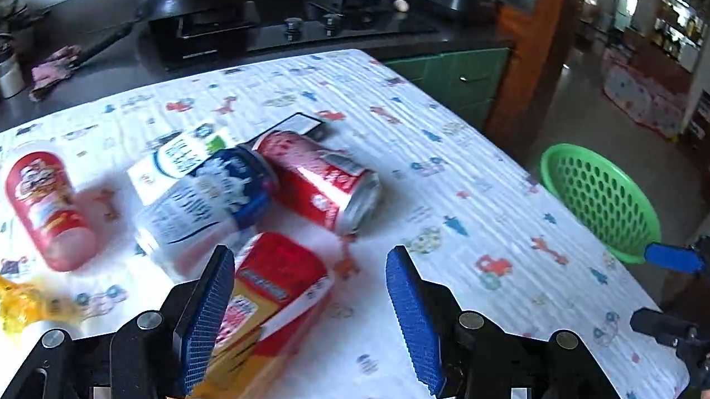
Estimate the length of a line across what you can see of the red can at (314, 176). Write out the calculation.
Actual size ≈ 6.2 cm
Opposite edges: (295, 211), (329, 150)
Size in the image = sqrt((329 - 295)^2 + (211 - 150)^2) = 70 px
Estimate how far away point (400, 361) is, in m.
0.220
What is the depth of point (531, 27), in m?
0.957
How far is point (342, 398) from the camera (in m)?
0.199
